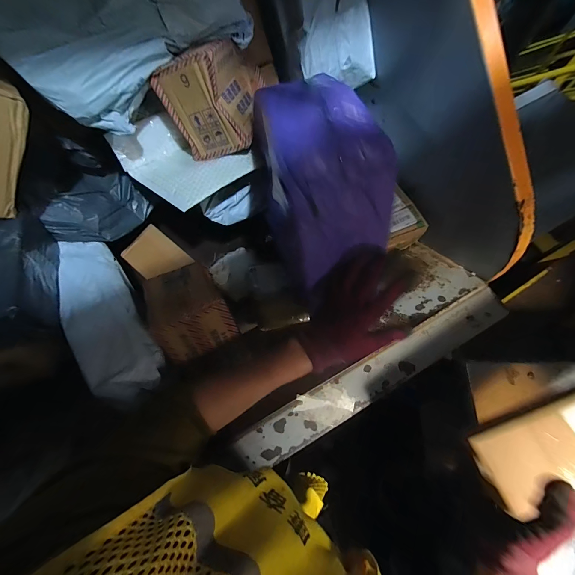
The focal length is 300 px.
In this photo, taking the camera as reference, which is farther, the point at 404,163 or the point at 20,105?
the point at 404,163

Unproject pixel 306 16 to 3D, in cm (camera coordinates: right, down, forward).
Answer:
(3.3, -45.4, 50.2)

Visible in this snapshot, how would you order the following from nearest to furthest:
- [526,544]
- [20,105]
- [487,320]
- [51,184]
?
[526,544]
[20,105]
[51,184]
[487,320]

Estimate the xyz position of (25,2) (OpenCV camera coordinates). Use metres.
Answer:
(-0.293, -0.319, 0.335)

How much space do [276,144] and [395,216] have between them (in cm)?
39.8

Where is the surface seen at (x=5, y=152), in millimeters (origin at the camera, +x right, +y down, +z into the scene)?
(-339, -162, 360)

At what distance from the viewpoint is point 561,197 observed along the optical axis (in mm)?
1181

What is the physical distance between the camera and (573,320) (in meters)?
1.362

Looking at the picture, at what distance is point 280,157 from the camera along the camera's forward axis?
1.046ft

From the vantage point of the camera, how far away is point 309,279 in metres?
0.410

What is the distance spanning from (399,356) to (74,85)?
0.617 metres

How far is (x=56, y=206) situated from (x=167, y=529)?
0.493m

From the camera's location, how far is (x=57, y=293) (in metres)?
0.465

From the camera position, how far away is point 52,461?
559 mm

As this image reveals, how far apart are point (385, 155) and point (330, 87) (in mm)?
125

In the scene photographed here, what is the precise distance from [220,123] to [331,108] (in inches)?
7.67

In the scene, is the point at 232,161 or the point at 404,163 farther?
the point at 404,163

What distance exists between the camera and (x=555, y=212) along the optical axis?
122.2 centimetres

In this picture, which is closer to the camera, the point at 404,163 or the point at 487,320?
the point at 487,320

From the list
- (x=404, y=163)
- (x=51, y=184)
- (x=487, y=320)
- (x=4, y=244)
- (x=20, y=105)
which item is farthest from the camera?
(x=404, y=163)

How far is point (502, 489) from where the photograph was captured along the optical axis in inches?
12.66

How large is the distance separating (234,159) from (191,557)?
1.601 ft

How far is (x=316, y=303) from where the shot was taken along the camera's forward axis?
430 mm
